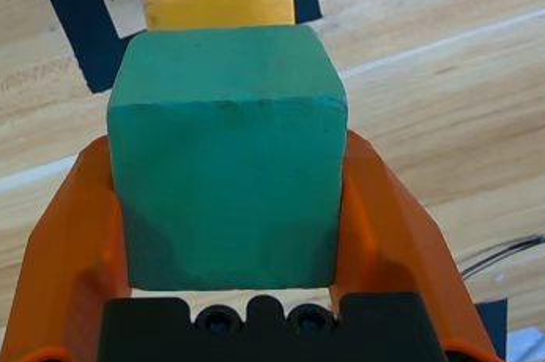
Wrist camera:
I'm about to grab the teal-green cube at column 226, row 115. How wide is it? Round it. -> 4cm
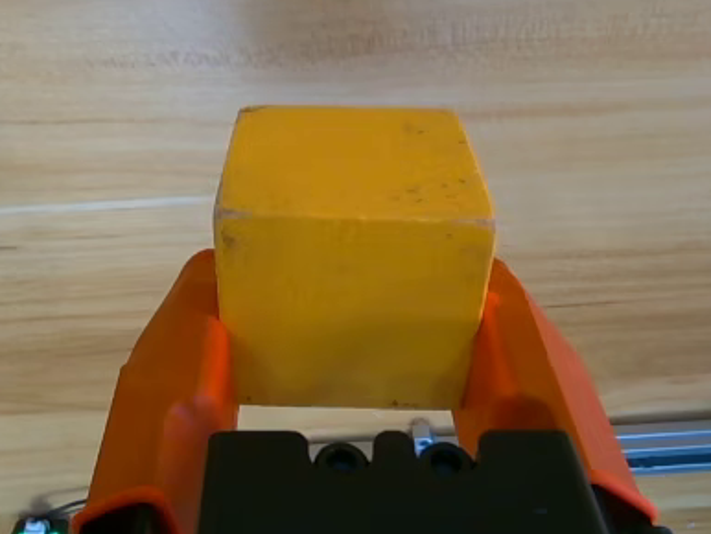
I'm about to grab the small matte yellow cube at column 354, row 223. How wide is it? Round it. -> 4cm
